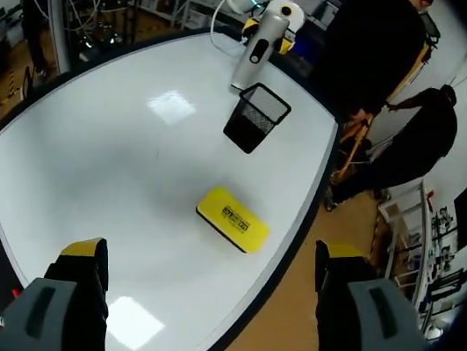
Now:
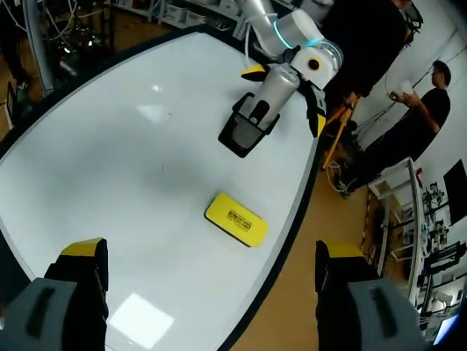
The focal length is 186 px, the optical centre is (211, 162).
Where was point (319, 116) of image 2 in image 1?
moved
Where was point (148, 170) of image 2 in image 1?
[143, 154]
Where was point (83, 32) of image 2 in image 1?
[106, 29]
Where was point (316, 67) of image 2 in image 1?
moved
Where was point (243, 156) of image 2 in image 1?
[248, 151]
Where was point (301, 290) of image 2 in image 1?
[299, 310]
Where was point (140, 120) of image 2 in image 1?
[144, 106]
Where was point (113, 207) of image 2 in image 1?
[100, 187]
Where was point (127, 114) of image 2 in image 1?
[132, 99]
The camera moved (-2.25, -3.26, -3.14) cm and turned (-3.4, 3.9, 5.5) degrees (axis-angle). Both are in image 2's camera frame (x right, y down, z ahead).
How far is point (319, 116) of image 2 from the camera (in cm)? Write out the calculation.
Same point in image 1: it moved, so can't triangulate
Depth by eye: about 28.6 cm
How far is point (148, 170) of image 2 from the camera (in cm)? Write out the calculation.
Same point in image 1: (143, 154)
Lens distortion: small
Without the rotation = (143, 154) rotated by (3.4, -3.9, -5.5) degrees = (127, 150)
Shift in x = 127 - 148 = -21 px
Pixels from centre = 127 - 211 = -84 px
Depth = (focal length * move right - pixels from centre * move ahead) / shift = (186 * (-2.25) - (-84) * (-3.14)) / (-21) = (-418.5 - 263.76) / (-21) = -682.26 / (-21) = 32.5 cm
